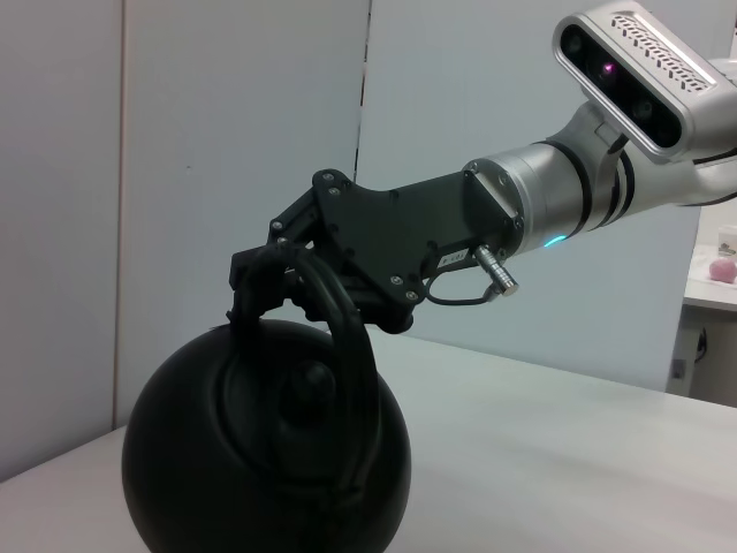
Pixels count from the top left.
Between the surface at x=30, y=68 and the surface at x=306, y=151, which is further from where the shot was taken?
surface at x=306, y=151

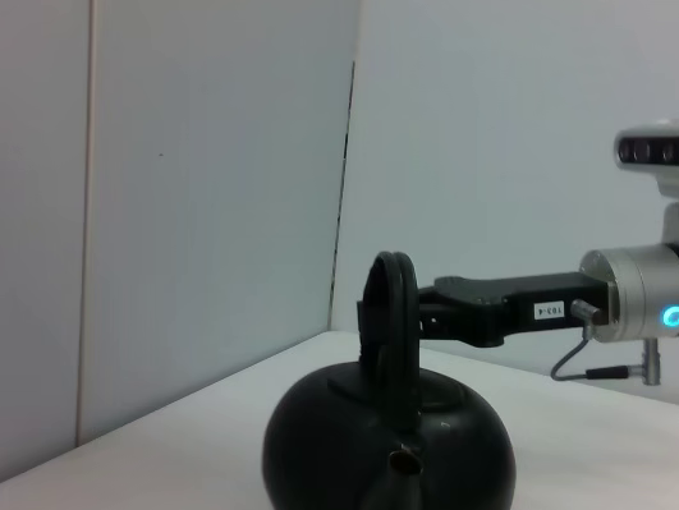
Between the surface at x=530, y=285 and the teapot at x=391, y=481, which is further from where the shot was taken?
surface at x=530, y=285

